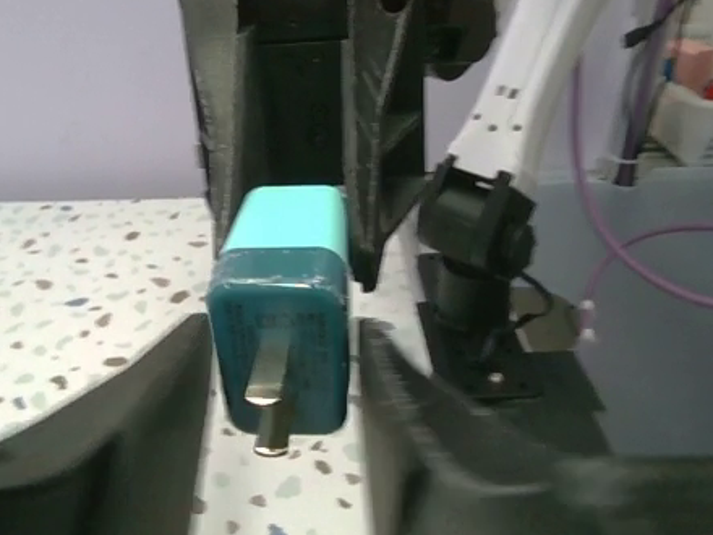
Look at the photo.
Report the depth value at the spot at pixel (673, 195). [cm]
79.4 centimeters.

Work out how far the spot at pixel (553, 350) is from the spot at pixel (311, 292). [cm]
47.1 centimeters.

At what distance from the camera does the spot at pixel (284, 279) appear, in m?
0.120 meters.

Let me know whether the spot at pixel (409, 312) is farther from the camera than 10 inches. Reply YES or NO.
YES.

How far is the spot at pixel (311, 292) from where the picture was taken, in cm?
11.9 centimeters.

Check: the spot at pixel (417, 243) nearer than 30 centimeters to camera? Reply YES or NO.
NO.

